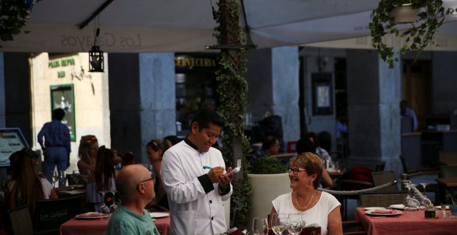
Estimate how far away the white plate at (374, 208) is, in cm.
667.6
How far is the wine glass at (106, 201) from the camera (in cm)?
656.2
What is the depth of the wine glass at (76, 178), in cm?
945.3
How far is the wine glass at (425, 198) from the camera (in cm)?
654.3
